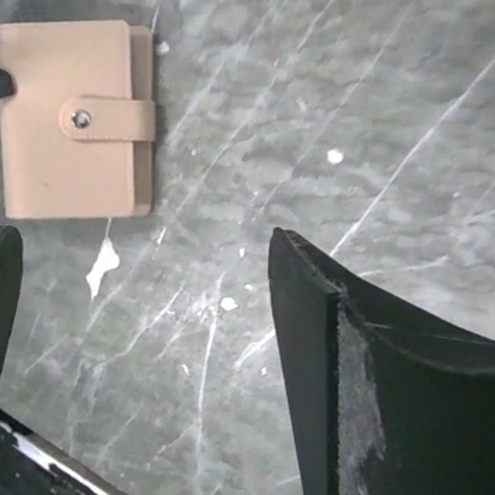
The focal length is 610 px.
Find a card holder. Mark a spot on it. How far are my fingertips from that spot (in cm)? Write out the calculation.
Where the fingertips would meet: at (144, 241), depth ~ 14.9 cm
Card holder: at (79, 110), depth ~ 32.4 cm
Forward = object depth - fingertip depth = 32.4 - 14.9 = 17.5 cm
Right of the fingertips ~ -4.1 cm
Down from the fingertips ~ -4.7 cm
Total distance = sqrt(forward**2 + right**2 + down**2) = sqrt(17.5**2 + (-4.1)**2 + (-4.7)**2) = 18.6 cm
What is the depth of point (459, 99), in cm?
26.3
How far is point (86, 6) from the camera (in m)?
0.365
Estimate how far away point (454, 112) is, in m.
0.264
